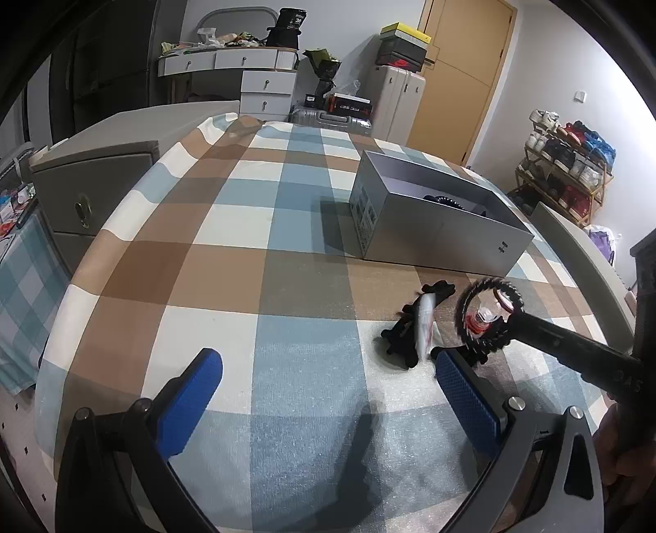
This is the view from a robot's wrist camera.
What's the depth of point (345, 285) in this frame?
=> ~18.5 cm
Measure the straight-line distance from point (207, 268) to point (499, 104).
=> ~277.4 cm
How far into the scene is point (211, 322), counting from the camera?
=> ~14.1 cm
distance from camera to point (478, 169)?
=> ~202.0 cm
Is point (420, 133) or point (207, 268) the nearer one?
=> point (207, 268)
